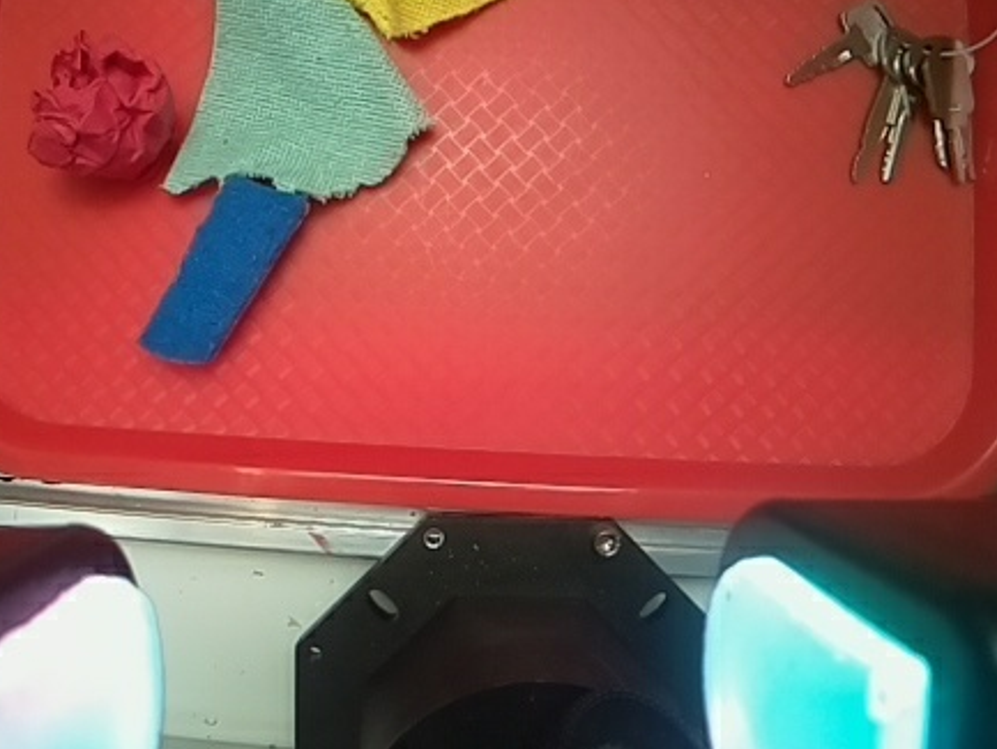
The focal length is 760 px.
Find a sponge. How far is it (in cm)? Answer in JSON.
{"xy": [219, 273], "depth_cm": 26.3}
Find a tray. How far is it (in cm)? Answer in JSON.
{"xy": [629, 356], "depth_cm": 27.7}
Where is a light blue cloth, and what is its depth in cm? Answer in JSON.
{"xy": [284, 56], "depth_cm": 28.1}
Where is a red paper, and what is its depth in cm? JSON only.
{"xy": [102, 111], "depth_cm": 25.3}
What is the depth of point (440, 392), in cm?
27.7
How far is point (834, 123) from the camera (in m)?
0.282
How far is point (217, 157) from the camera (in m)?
0.277
